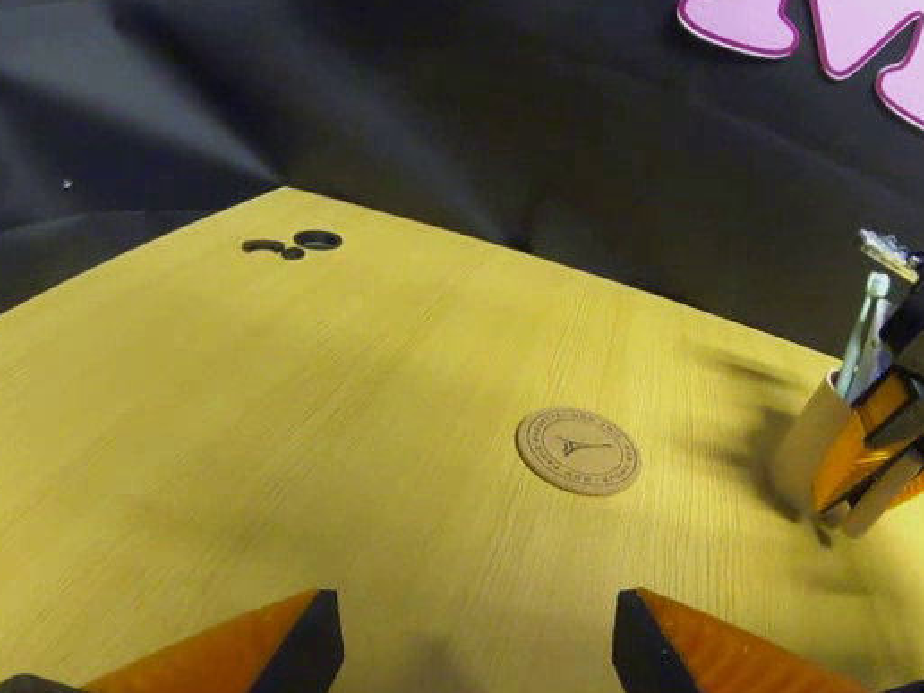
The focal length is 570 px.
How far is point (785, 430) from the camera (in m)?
0.463
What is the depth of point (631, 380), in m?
0.483
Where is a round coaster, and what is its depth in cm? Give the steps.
Pixel: (579, 452)
Edge pixels: (514, 434), (642, 468)
Size in the image = sqrt((642 - 514)^2 + (468 - 434)^2) = 132 px
Real size: about 9.4 cm
Distance = focal length * real size / size in the image = 570 * 9.4 / 132 = 40.6 cm
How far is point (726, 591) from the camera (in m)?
0.290
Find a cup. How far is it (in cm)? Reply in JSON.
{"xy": [808, 462], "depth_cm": 35.4}
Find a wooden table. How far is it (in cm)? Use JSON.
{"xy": [151, 462], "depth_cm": 28.4}
